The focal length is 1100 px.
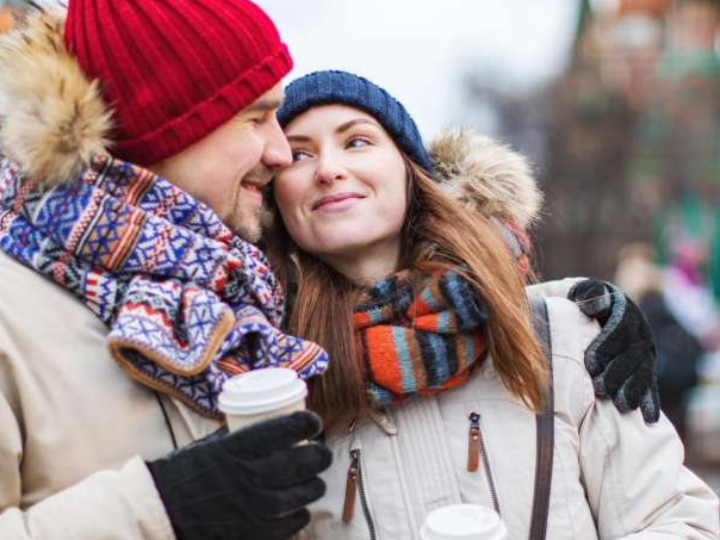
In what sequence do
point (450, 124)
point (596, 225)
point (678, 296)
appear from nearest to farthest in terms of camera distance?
point (450, 124), point (678, 296), point (596, 225)

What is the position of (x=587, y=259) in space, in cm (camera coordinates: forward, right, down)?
(2299, 475, -23)

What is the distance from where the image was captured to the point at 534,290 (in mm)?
2531

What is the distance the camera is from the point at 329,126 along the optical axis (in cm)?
247

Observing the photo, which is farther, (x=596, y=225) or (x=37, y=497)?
(x=596, y=225)

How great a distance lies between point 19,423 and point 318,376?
2.02 feet

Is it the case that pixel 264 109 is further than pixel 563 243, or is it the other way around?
pixel 563 243

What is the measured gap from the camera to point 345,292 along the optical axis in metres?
2.40

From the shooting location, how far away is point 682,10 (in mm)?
30506

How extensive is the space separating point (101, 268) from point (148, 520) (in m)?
0.46

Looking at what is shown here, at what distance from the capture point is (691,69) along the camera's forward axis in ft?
100

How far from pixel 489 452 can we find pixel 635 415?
0.33 metres

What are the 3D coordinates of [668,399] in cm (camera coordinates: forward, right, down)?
(750, 209, 88)

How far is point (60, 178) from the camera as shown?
185 cm

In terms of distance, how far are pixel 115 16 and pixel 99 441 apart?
2.53ft

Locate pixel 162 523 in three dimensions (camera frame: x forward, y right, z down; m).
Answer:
(1.71, -0.30, 0.39)

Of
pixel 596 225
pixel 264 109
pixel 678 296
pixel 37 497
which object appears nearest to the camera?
pixel 37 497

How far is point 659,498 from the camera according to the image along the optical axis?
221 centimetres

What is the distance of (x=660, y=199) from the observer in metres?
26.7

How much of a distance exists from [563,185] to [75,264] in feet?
81.5

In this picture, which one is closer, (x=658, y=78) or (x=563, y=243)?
(x=563, y=243)

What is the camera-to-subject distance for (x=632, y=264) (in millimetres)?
7939

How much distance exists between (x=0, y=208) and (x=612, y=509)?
4.35ft
